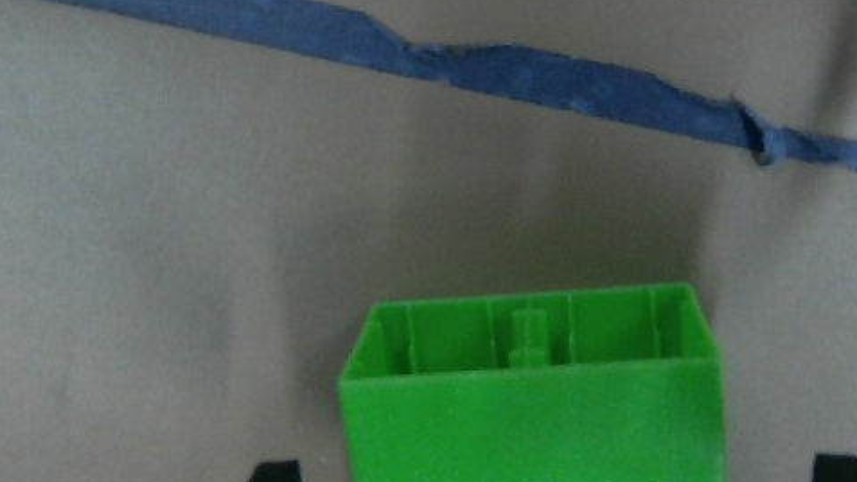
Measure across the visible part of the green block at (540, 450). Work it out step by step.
Actual size ~ 6.1 cm
Edge pixels: (351, 457), (723, 444)
Apparent size = sqrt((723 - 351)**2 + (457 - 444)**2) = 372 px
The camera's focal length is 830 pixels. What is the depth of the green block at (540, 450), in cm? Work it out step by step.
Depth = focal length * actual size / apparent size = 830 * 6.1 / 372 = 13.6 cm
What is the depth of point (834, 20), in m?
0.148
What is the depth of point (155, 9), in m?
0.154
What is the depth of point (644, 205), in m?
0.158
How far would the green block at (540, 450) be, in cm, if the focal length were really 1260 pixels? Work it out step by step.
Depth = focal length * actual size / apparent size = 1260 * 6.1 / 372 = 20.7 cm
